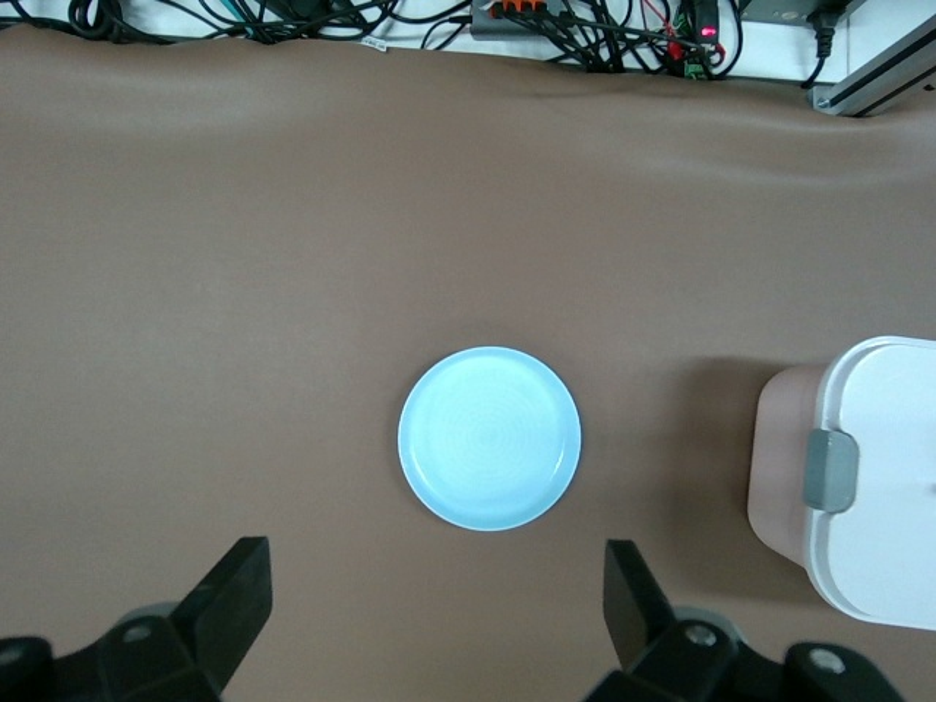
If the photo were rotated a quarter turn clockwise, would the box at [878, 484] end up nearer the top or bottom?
bottom
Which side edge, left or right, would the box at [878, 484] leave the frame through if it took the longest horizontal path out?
left
